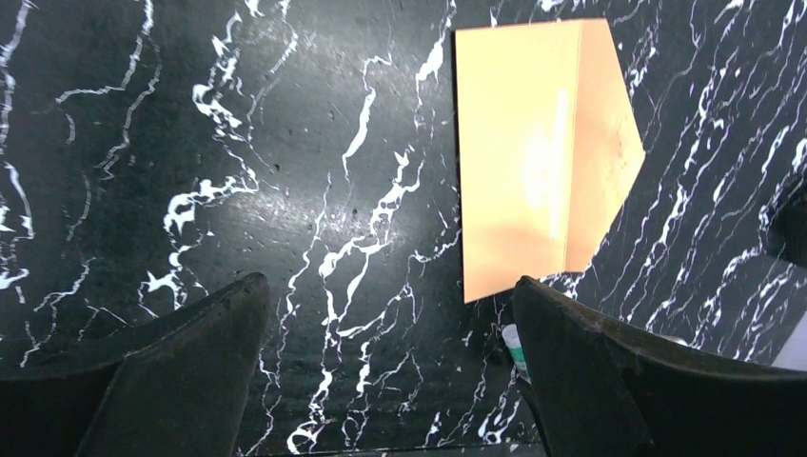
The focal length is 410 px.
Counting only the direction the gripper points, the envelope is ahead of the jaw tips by 19.0 centimeters.
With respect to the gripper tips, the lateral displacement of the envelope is 12.9 centimeters to the right.
